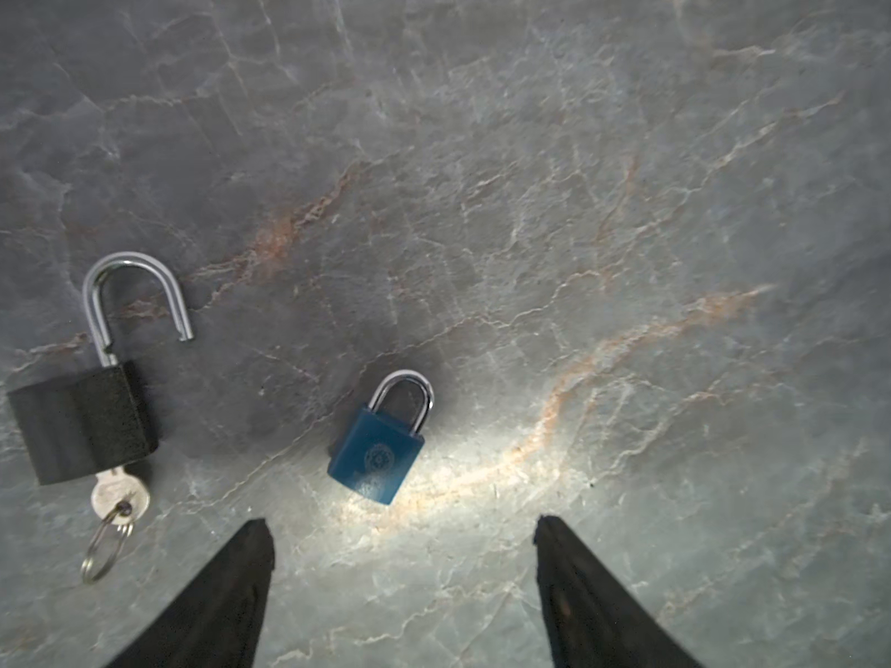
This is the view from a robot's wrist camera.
### Gripper fingertips to the black padlock at (83, 421), straight line: more than 0.17 m?
Options: Yes | No
No

### On which side of the key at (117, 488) does the gripper appear in the picture, right or left?
Options: left | right
right

### If the robot picked up the black padlock at (83, 421), would it need to carry it left or right to reach the blue metal padlock at (373, 460)?
Options: right | left
right

